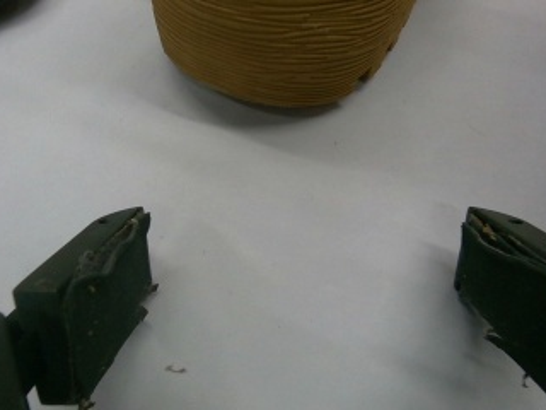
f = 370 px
farther one between the surface at column 304, row 152 and the surface at column 299, row 328: the surface at column 304, row 152
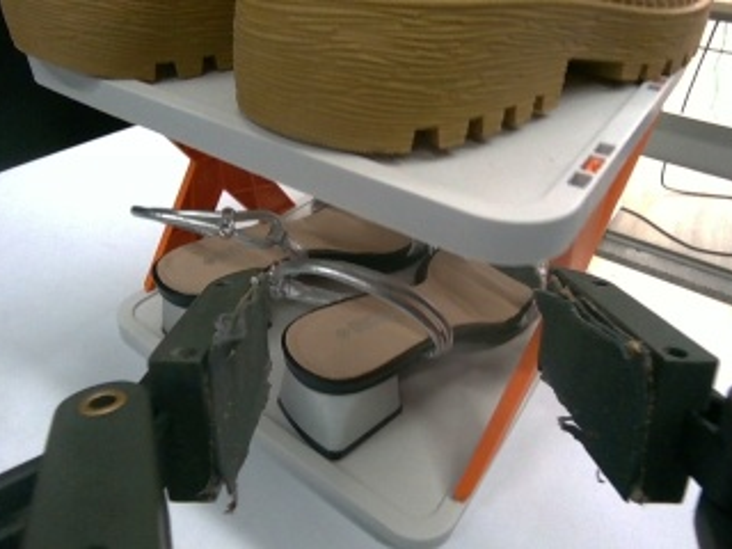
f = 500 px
farther one between the surface at column 719, row 227 and the surface at column 447, row 40: the surface at column 719, row 227
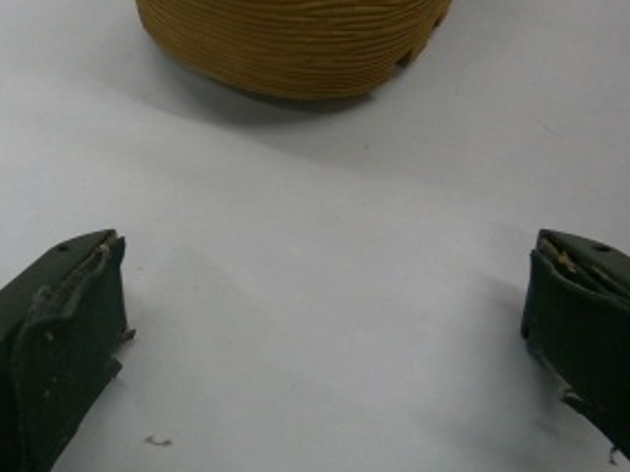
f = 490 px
farther one between the surface at column 101, row 386 and the surface at column 274, row 201: the surface at column 274, row 201
